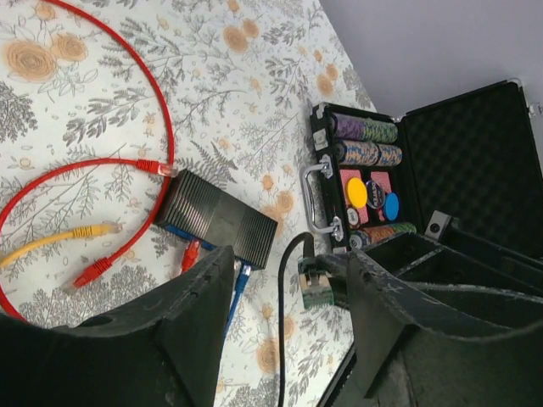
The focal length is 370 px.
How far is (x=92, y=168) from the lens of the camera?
1.231ft

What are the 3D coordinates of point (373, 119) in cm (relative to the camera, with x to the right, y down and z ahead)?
(18.2, -14.8, 63.8)

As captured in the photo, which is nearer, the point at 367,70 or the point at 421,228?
the point at 421,228

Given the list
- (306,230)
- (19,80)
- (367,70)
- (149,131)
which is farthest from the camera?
(367,70)

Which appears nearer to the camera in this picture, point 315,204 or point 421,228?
point 315,204

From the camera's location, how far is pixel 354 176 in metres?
0.595

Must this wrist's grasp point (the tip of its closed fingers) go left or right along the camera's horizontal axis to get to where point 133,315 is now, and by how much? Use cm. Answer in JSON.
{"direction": "left", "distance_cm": 3.5}

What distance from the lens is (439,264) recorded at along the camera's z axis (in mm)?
196

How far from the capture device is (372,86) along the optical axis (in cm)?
72.2

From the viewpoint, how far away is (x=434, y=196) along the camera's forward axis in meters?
0.661

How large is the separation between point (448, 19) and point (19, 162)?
641 millimetres

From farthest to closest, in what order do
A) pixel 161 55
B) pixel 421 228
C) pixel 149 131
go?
pixel 421 228 > pixel 161 55 > pixel 149 131

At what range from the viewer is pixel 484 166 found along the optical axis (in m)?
0.609

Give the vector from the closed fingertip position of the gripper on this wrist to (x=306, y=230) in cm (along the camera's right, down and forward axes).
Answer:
(4.7, 2.0, 39.4)

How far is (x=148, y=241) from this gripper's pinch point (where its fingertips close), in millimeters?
282

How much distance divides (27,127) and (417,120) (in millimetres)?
606

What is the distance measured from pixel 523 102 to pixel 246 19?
1.510 feet

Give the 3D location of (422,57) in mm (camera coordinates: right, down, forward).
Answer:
(277, -267, 649)

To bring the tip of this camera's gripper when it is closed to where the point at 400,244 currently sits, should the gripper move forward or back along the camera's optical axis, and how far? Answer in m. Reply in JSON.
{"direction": "forward", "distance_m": 0.059}

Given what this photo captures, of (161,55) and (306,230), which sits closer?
(161,55)

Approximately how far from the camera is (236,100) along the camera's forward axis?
0.506 meters

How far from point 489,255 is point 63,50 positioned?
0.421 m

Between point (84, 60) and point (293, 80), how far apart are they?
0.306 metres

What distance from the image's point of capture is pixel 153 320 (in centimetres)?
7.4

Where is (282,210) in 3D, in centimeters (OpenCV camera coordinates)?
(1.7, 1.0, 52.1)

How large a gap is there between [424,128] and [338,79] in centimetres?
18.5

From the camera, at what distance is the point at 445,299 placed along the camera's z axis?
0.162 meters
